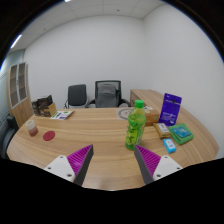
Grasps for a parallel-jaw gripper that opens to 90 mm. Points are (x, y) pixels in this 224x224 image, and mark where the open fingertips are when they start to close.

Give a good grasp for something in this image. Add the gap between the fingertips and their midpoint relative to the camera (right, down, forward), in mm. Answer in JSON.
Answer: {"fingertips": [[165, 153], [176, 148]], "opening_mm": 78, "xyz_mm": [257, 172, 284]}

